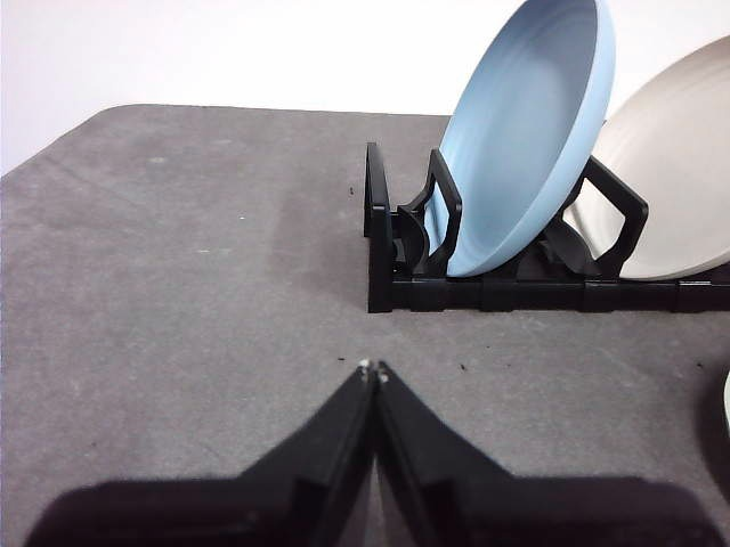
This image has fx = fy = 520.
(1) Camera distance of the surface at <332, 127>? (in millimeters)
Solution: 651 mm.
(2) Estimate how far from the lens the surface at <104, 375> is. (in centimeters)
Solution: 28.4 cm.
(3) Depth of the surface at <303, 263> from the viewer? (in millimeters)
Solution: 387 mm.
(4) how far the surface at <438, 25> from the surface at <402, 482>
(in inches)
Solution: 26.3 in.
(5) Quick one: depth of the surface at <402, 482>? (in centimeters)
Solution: 8.7 cm.
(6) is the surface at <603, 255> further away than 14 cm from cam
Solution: Yes.
